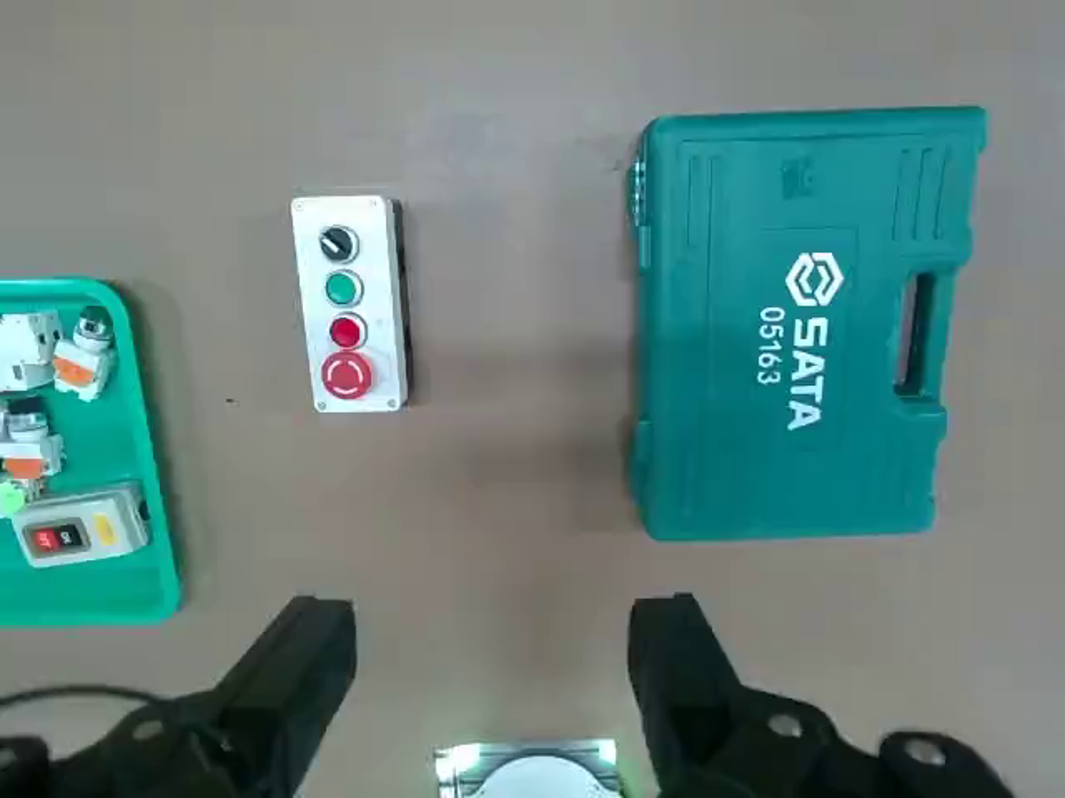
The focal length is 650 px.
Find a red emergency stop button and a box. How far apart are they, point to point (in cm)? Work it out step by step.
Red emergency stop button: at (346, 376), depth ≈ 50.5 cm
Box: at (346, 303), depth ≈ 49.4 cm
Offset in the image plane ≈ 5.6 cm
Depth offset = 50.5 - 49.4 = 1.1 cm
Total distance = √(offset in the image plane² + depth offset²) = √(5.6² + 1.1²) = 5.7 cm
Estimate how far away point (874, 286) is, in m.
0.498
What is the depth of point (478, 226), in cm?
55.1
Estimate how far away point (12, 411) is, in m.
0.568
